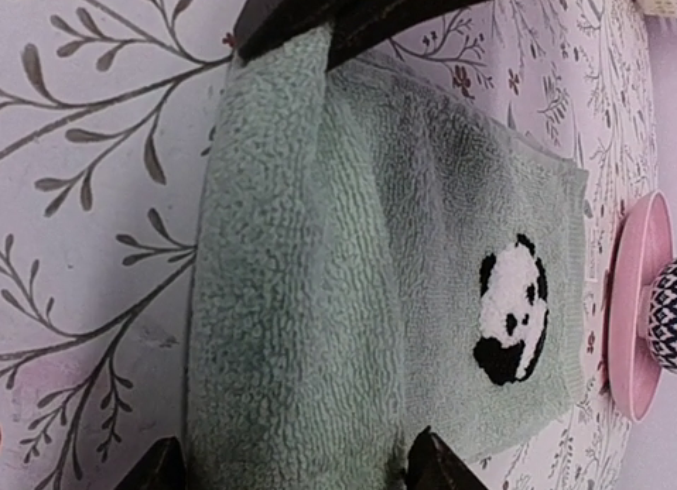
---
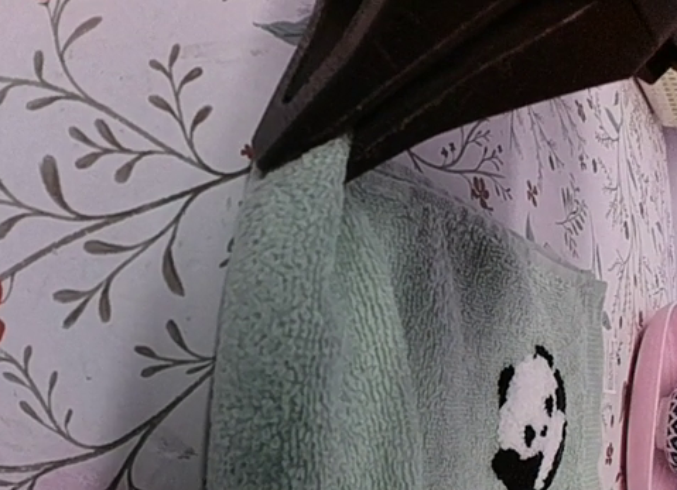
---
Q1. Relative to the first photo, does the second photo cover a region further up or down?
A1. up

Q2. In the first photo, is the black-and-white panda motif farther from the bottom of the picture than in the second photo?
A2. yes

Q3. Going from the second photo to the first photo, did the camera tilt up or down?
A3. down

